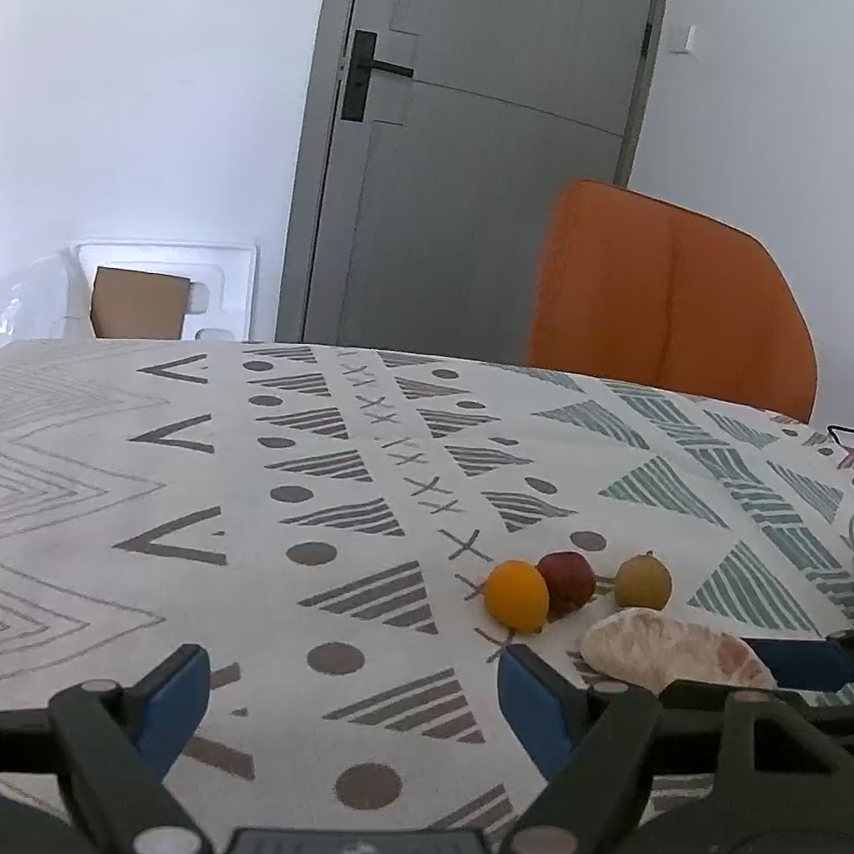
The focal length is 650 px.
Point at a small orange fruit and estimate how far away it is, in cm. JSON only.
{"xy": [515, 591], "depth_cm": 22.5}
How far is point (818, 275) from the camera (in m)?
0.918
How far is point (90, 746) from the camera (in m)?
0.077
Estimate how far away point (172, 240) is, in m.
1.436
